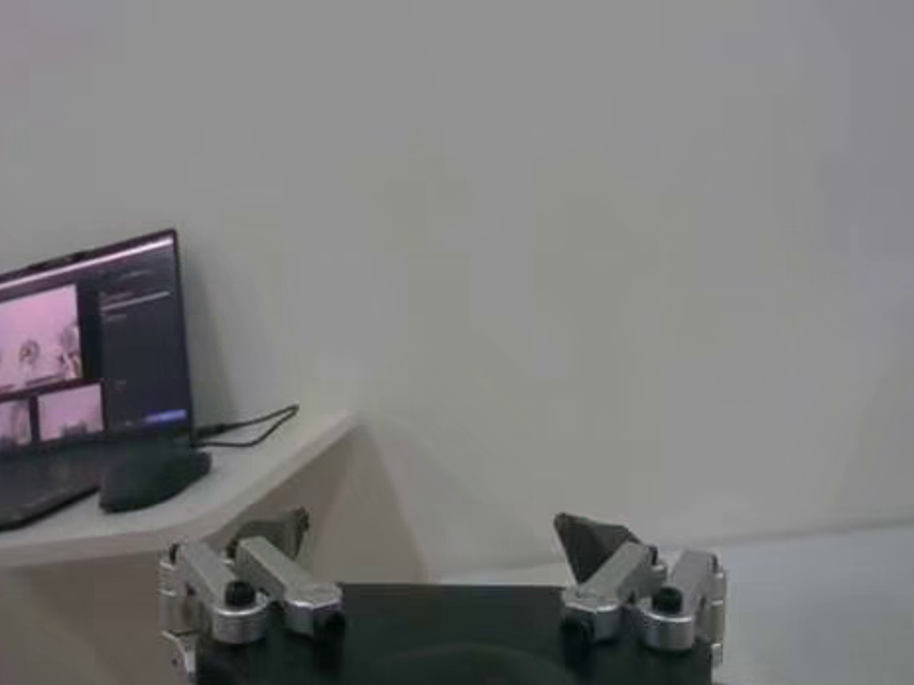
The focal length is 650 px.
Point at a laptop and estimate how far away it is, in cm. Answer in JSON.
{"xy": [67, 327], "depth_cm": 78.5}
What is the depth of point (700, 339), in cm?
66.1
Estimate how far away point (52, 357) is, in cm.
78.8
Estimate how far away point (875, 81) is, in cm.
59.8
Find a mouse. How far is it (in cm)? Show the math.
Location: (142, 483)
Endpoints: (102, 492), (210, 469)
Apparent size = √((210 − 102)² + (492 − 469)²) = 110 px
Real size ≈ 8.7 cm
Depth = focal length × real size ÷ apparent size = 650 × 8.7 ÷ 110 = 51.4 cm
